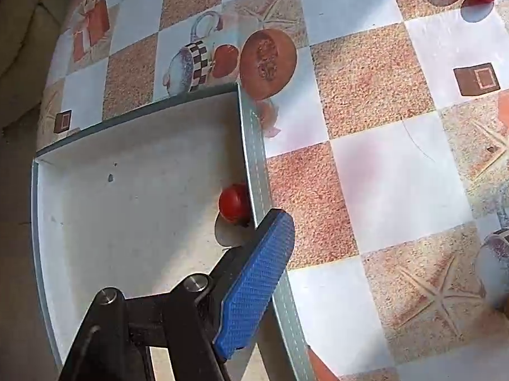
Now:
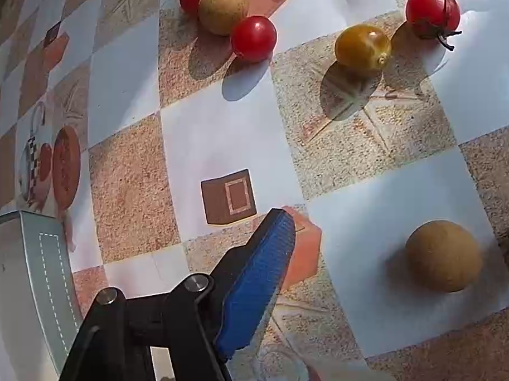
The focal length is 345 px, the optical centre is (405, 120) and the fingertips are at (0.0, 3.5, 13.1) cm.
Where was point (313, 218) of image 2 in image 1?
out of view
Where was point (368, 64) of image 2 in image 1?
out of view
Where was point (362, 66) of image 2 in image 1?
out of view
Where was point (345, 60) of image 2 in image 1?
out of view
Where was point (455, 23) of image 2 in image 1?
out of view
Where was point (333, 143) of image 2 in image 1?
out of view
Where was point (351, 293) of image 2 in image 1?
out of view
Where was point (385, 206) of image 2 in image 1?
out of view
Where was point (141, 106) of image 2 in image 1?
[380, 17]
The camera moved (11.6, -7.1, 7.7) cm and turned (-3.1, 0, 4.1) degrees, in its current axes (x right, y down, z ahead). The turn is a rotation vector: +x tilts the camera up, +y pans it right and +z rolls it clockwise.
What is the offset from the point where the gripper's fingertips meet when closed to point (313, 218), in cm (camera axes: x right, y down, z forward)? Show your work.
Match in image 1: out of view, so can't triangulate
Estimated depth: about 12.4 cm
Right of the camera: about -3.5 cm
Down from the camera: about 3.7 cm
Offset = (right, down, depth) - fingertips = (-3.5, 3.7, 12.4) - (0.0, 3.5, 13.1) = (-3.5, 0.2, -0.7) cm
Would closing now pinch that exact spot? maybe
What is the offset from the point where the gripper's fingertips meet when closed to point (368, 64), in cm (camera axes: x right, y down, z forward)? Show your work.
Match in image 1: out of view, so can't triangulate
Estimated depth: about 12.7 cm
Right of the camera = (x - centre x) * depth / focal length = (368 - 405) * 12.7 / 345 = -1.4 cm
Down from the camera = (y - centre y) * depth / focal length = (64 - 120) * 12.7 / 345 = -2.1 cm
Offset = (right, down, depth) - fingertips = (-1.4, -2.1, 12.7) - (0.0, 3.5, 13.1) = (-1.4, -5.6, -0.4) cm
Would closing now pinch that exact spot? no
